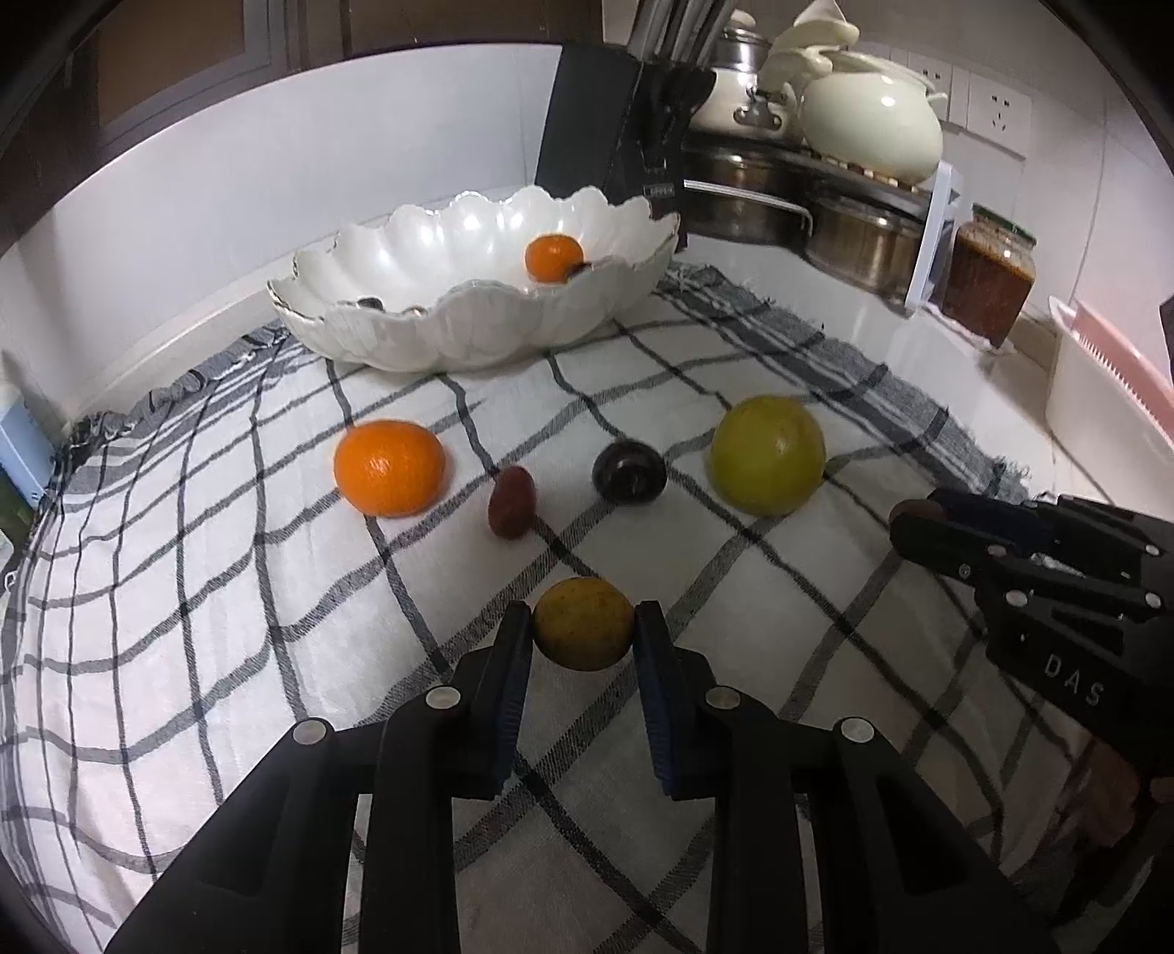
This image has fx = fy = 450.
**Let's figure out how wide the blueberry @ (629,472) is. In mm, please. A rough figure will do.**
29 millimeters wide.

**I need to know which is nearer the camera, the yellow-green fruit @ (585,621) or the blueberry @ (629,472).**
the yellow-green fruit

**Estimate the real-world distance between the white scalloped bowl @ (446,276) and the blueberry @ (629,472). In mm, please. A rough figure will do.**
approx 291 millimeters

**How far does the camera sit from the white scalloped bowl? In mm, please. A rough figure will do.**
I'd say 349 millimeters.

